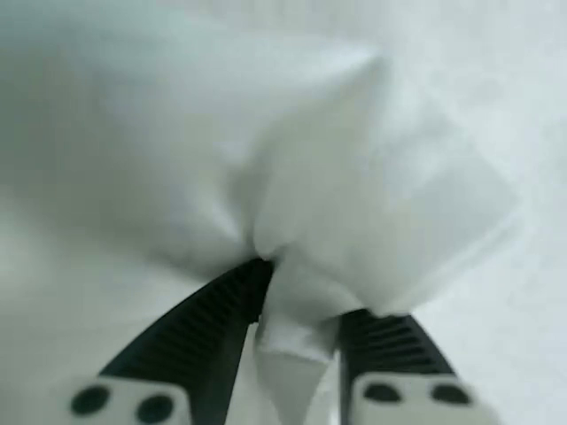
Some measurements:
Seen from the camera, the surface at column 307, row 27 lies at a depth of 7.3 centimeters.
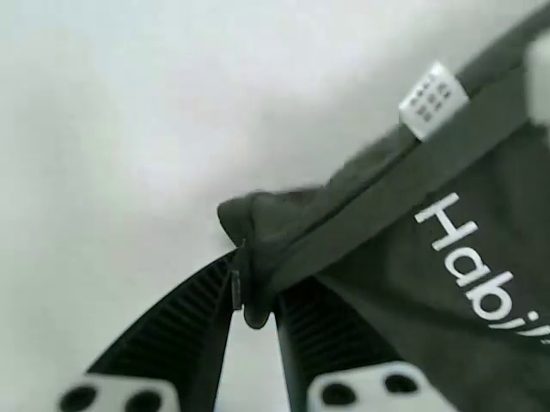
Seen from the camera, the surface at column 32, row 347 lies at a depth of 20.8 centimeters.
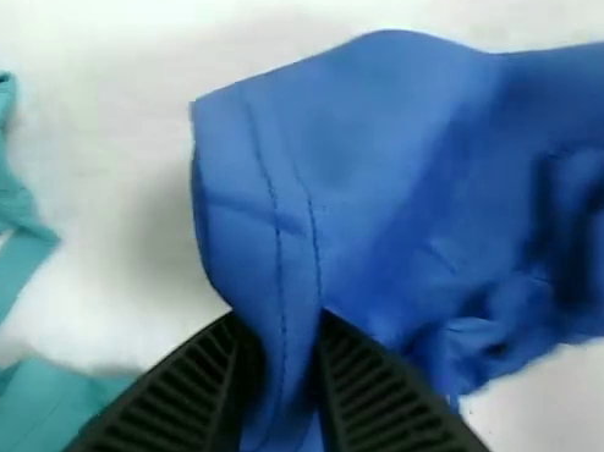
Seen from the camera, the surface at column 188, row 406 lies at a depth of 9.5 centimeters.
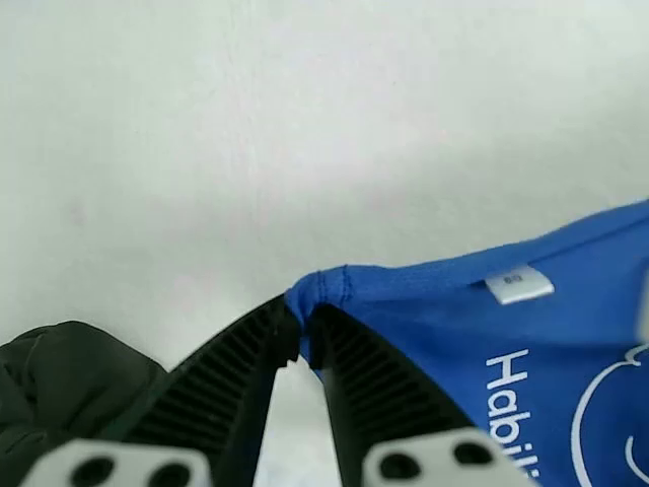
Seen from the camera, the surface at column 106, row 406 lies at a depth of 22.6 centimeters.
